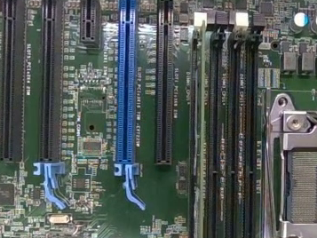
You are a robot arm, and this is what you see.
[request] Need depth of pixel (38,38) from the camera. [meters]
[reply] 0.207
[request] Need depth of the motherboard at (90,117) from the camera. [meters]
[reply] 0.201
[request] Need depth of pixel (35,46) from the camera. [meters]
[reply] 0.206
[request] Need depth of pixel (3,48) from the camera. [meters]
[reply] 0.203
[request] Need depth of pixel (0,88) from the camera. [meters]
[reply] 0.204
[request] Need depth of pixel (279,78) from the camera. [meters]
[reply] 0.199
